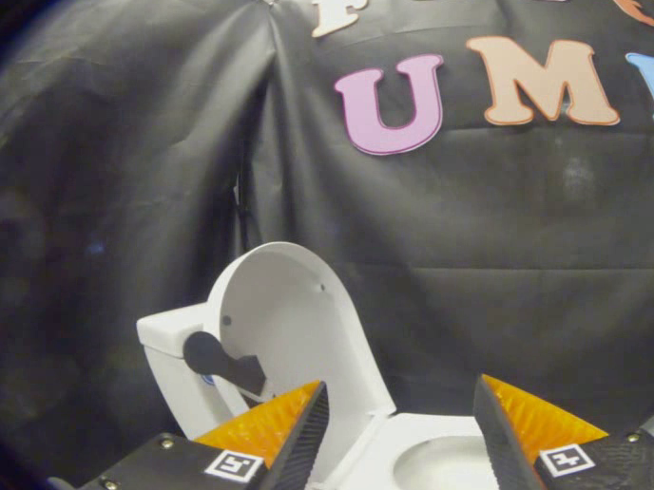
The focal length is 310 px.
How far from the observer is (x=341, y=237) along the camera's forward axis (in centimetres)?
85.0

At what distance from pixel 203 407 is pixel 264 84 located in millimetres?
1010

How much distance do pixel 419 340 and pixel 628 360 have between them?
574 mm

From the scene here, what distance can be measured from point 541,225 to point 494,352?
0.376m

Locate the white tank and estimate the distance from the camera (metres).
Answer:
(167, 340), 0.300 metres

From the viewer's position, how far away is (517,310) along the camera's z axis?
0.610 m

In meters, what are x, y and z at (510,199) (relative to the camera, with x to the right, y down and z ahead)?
(0.414, -0.128, 0.620)

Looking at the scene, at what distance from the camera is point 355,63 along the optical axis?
81.6 centimetres

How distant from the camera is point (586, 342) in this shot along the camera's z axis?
1.676ft

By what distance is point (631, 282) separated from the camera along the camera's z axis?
0.451 meters

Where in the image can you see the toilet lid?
[292, 320]

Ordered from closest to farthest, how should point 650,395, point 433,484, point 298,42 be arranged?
point 433,484 → point 650,395 → point 298,42

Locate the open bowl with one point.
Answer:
(452, 473)

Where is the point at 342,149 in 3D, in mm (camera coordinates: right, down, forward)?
(33, -311, 853)

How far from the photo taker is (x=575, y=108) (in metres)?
0.503

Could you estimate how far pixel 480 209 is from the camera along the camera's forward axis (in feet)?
2.164

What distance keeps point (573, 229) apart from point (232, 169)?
0.889 meters

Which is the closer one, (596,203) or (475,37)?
(596,203)

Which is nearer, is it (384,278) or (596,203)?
(596,203)

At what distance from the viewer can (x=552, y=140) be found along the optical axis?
55.4 centimetres
